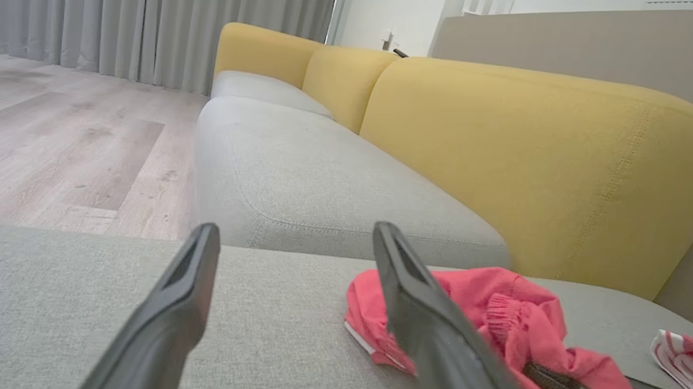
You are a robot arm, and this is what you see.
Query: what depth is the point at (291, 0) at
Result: ~130.3 inches.
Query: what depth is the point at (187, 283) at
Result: ~3.1 inches.
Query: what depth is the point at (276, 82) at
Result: ~95.4 inches.
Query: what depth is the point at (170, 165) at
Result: ~61.3 inches.
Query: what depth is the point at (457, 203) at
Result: ~35.5 inches.
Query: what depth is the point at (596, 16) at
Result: ~45.5 inches.
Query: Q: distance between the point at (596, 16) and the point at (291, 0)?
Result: ~106.9 inches.
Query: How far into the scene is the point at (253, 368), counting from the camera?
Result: ~9.4 inches.
